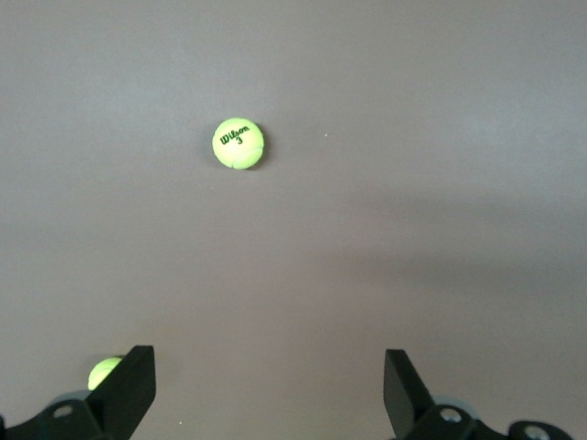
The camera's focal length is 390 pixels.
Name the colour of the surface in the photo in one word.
Grey
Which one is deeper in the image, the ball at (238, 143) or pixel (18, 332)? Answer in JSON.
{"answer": "pixel (18, 332)"}
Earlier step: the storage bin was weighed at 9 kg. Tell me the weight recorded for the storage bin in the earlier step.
9 kg
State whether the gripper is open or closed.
It is open
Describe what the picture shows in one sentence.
Two yellow-green tennis balls lie on a plain grey surface, one of them partly hidden behind the left of two black gripper fingers.
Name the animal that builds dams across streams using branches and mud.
The beaver
